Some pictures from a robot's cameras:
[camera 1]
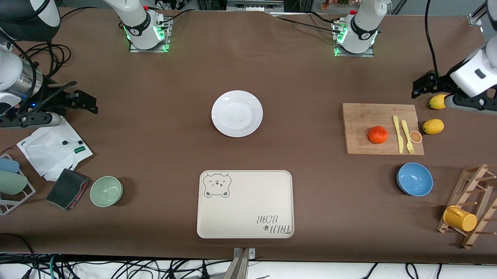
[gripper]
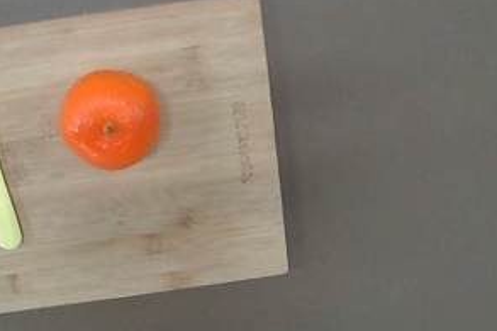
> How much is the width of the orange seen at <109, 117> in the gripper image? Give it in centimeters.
7.3 centimeters
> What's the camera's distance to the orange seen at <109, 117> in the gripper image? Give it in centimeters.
47.0 centimeters
